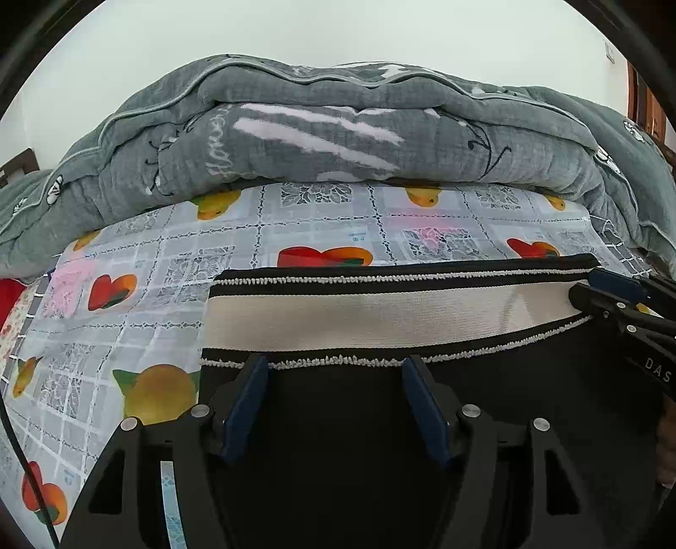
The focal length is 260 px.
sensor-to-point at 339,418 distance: 10.3 cm
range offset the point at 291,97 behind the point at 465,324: 10.9 cm
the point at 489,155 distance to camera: 24.1 cm
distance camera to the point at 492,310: 12.4 cm
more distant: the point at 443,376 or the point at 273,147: The point at 273,147
